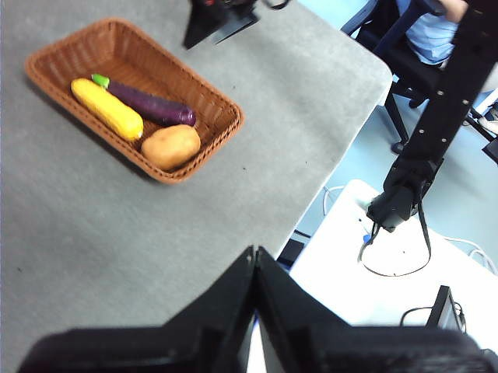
distance camera to the basket located at (175, 79): 23.8 inches
the tan potato located at (170, 146) observed depth: 21.0 inches
more remote of the purple eggplant located at (152, 105) and the table located at (93, 249): the purple eggplant
depth of the yellow corn located at (106, 108): 21.0 inches
